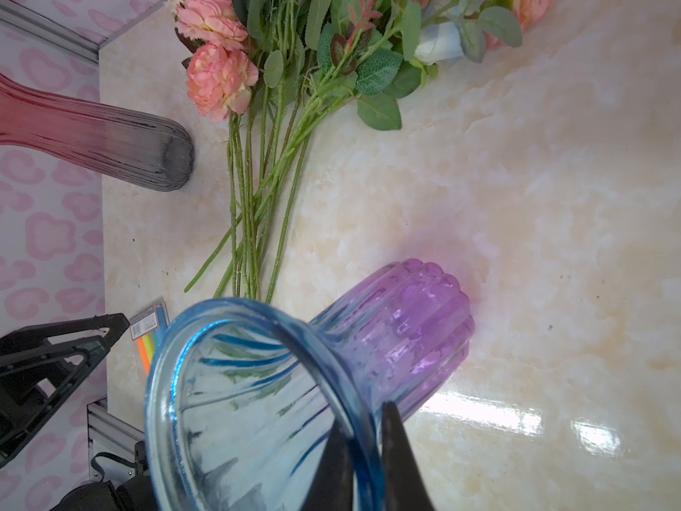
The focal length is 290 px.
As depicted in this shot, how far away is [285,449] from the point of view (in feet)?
0.430

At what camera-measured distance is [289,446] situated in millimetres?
132

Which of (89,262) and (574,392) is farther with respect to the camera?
(89,262)

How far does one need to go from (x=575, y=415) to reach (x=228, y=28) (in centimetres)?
47.0

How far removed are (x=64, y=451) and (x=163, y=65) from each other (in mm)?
762

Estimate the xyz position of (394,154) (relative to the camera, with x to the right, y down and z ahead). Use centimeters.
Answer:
(5.7, -9.7, 29.2)

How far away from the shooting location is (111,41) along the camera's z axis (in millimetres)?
601

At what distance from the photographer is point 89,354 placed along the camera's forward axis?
0.236 metres

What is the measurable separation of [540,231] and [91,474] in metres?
0.987

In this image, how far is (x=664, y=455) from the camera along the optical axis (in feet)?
0.607

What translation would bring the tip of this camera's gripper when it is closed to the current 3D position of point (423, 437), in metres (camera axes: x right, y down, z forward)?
(0.077, 0.121, 0.187)

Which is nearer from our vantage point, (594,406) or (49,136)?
(594,406)

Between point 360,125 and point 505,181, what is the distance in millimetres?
160

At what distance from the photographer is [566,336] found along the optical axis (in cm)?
21.6

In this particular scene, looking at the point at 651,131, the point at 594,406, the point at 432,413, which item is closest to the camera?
the point at 651,131

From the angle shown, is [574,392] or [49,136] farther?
[49,136]

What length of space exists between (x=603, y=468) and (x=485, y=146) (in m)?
0.261

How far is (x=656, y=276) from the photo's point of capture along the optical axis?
18.6 cm

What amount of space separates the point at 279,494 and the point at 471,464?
22.1 centimetres

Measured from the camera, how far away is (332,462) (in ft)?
0.225

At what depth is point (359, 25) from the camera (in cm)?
23.5

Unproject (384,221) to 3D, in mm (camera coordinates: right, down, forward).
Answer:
(48, -33, 299)

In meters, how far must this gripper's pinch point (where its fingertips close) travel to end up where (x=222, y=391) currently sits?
0.065

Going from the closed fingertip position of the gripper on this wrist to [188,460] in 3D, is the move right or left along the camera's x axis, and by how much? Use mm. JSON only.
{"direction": "left", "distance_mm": 67}

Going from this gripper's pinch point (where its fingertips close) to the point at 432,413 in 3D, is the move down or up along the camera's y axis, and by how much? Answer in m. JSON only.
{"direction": "down", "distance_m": 0.096}

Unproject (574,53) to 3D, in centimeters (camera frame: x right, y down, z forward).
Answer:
(18.4, -14.9, 20.9)

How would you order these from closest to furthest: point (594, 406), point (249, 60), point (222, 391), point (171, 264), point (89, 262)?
1. point (222, 391)
2. point (594, 406)
3. point (249, 60)
4. point (171, 264)
5. point (89, 262)
